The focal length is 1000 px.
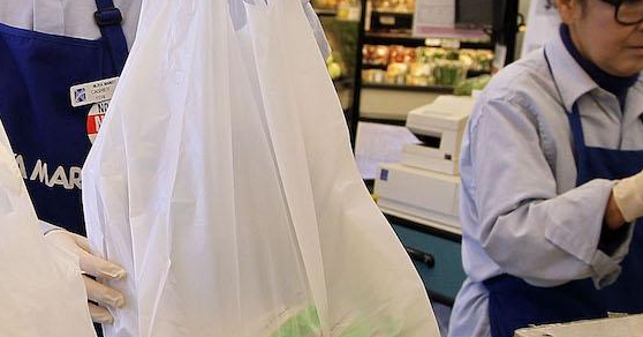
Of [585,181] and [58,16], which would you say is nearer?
[58,16]

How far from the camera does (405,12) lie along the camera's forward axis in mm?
10407

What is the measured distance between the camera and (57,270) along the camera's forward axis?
673 millimetres

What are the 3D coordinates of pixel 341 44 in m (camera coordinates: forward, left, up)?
(6.56, -0.12, 0.79)

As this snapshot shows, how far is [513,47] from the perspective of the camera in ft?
12.3

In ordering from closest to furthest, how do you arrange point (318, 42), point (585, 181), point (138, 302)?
1. point (138, 302)
2. point (318, 42)
3. point (585, 181)

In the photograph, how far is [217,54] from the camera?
97 centimetres

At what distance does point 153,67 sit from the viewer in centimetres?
97

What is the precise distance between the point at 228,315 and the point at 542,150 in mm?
1215

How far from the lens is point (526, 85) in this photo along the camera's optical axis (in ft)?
6.58

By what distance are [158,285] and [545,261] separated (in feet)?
3.71

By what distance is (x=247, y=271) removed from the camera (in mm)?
935

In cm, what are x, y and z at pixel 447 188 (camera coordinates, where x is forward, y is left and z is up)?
(308, -37, -6)

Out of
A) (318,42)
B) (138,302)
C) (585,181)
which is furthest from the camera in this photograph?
(585,181)

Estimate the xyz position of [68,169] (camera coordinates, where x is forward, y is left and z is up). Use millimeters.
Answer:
(1353, 349, 0)

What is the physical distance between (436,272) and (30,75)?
1999 millimetres

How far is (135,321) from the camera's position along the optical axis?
918mm

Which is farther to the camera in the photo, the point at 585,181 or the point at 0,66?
the point at 585,181

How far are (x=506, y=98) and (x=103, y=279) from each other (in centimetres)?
120

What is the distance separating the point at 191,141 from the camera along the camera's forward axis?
94 cm

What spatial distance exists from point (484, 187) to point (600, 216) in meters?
0.23

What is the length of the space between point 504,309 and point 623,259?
0.24m

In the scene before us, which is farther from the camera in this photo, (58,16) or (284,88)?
(58,16)
